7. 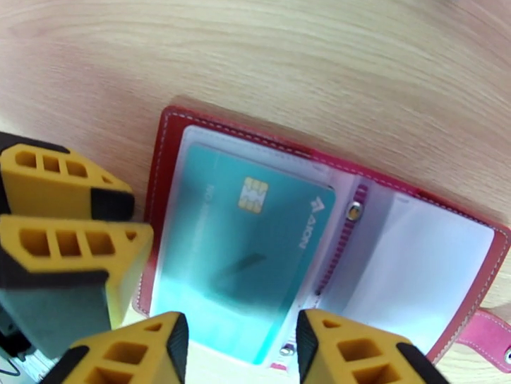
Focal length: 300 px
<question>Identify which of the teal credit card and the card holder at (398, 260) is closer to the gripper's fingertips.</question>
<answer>teal credit card</answer>
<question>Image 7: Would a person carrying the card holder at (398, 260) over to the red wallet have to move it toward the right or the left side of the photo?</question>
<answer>left</answer>
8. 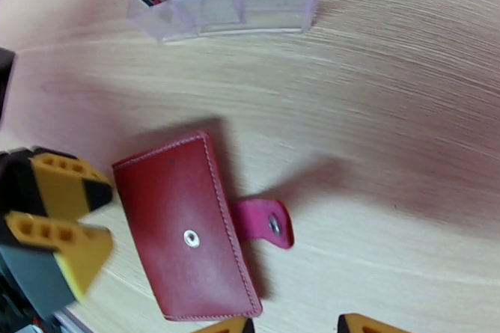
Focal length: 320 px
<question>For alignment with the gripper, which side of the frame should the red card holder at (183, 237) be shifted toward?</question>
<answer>right</answer>
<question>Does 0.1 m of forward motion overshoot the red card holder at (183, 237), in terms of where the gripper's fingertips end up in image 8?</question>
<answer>Yes</answer>
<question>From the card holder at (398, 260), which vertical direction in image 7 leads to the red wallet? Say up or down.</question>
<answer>up</answer>
